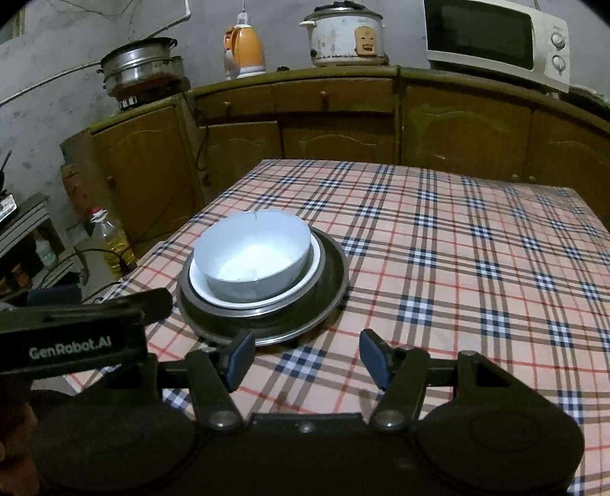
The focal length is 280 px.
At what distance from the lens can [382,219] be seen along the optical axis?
1.481 ft

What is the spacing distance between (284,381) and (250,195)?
0.41 metres

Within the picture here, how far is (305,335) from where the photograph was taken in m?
0.29

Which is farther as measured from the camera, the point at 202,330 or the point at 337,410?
the point at 202,330

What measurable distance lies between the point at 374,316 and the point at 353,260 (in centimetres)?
10.1

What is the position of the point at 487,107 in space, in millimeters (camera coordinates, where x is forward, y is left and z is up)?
(540, -473, 419)

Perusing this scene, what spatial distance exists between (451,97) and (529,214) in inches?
14.67

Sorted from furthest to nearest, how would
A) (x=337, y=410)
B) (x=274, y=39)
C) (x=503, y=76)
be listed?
(x=274, y=39) > (x=503, y=76) > (x=337, y=410)

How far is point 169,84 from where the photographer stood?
941 mm

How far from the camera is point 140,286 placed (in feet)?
1.17

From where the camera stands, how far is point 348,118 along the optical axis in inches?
29.11

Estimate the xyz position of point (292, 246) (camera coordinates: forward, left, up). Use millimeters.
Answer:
(327, 15, 25)

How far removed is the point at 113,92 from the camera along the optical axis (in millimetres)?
792

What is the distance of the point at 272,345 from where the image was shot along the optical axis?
0.28 meters

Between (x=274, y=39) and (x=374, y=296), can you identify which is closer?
(x=374, y=296)

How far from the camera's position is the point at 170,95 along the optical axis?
934 mm

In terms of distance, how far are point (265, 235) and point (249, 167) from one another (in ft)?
2.37

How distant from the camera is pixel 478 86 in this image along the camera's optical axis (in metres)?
0.51

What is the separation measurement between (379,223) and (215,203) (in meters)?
0.31

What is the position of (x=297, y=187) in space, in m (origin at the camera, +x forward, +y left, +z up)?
(0.572, 0.017, 0.166)

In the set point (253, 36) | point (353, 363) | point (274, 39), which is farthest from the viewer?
point (274, 39)

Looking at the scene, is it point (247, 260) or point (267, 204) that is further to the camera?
point (267, 204)

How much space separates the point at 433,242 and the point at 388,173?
26.9 cm
